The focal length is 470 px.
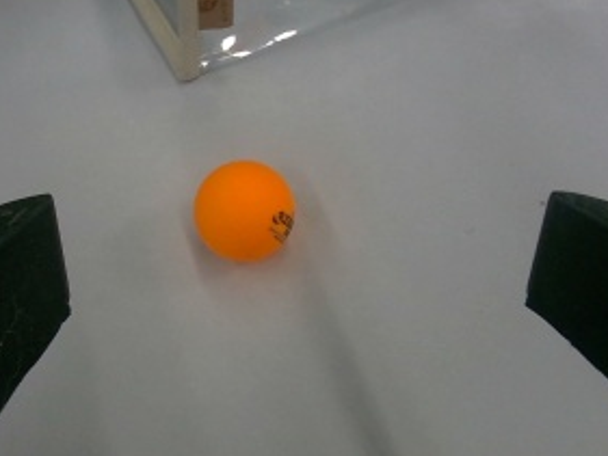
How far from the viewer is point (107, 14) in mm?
260

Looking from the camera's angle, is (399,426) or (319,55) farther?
(319,55)

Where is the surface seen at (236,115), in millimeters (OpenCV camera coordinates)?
(-34, -56, 232)

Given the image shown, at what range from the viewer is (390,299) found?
0.194 meters

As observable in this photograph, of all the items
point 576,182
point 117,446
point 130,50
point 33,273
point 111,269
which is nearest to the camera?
point 33,273

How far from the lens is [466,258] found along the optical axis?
0.203 m

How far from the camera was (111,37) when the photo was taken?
252 millimetres

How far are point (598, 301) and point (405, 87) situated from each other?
0.597 ft

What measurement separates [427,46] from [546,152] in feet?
0.269

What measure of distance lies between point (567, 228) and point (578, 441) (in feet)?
0.421

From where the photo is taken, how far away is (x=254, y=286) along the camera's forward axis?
0.638ft

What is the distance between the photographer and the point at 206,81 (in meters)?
0.241

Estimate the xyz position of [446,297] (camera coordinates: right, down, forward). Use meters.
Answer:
(0.057, 0.028, 0.196)

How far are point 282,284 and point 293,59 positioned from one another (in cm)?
12.5

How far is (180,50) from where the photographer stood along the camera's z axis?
230 mm

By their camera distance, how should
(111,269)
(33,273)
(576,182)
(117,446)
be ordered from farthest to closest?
(576,182) > (111,269) > (117,446) > (33,273)

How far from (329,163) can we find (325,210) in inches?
0.99

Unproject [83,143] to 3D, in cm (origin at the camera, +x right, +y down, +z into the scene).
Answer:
(-10.9, -4.2, 22.2)

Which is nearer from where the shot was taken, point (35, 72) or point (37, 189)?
point (37, 189)

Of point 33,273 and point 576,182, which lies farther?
point 576,182

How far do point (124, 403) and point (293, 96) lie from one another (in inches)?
6.32

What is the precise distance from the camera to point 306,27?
0.258 m

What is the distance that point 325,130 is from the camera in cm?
22.9
